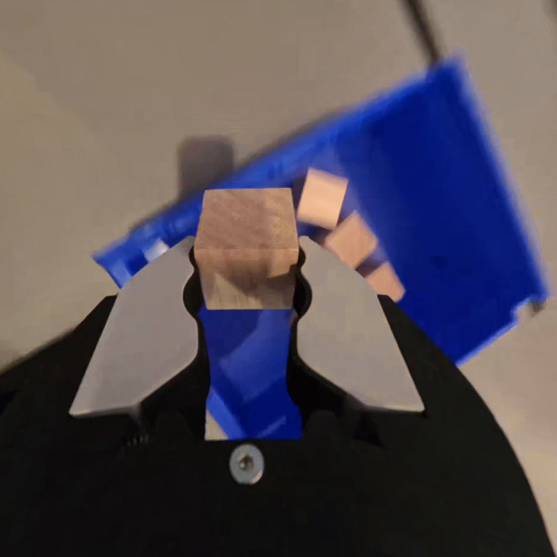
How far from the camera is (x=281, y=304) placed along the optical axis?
13.3 centimetres

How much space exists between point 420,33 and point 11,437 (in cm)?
43.3

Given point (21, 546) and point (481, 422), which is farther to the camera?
point (481, 422)

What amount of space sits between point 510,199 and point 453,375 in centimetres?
23.2

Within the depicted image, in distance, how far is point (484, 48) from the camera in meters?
0.33

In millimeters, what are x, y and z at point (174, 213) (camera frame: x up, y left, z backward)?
(41, 65, -177)

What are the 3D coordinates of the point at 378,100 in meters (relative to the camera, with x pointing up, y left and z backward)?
(0.120, -0.066, -0.197)

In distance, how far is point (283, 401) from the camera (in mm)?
296

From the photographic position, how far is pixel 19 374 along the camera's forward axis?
240mm

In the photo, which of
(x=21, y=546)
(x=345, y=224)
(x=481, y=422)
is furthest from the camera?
(x=345, y=224)

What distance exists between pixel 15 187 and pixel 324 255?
0.27 m

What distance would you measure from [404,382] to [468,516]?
0.03m

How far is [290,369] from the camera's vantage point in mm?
78

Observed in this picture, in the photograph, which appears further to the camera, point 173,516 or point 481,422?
point 481,422

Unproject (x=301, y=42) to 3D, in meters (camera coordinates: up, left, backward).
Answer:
(0.230, -0.022, -0.274)

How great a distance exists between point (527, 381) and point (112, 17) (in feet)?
2.03

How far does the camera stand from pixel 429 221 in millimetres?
321

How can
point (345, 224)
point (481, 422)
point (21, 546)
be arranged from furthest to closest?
point (345, 224), point (481, 422), point (21, 546)

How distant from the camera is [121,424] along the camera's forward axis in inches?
2.37

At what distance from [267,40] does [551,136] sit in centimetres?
36.0

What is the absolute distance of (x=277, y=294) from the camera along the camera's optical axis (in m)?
0.13

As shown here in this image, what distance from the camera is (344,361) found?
7.6cm
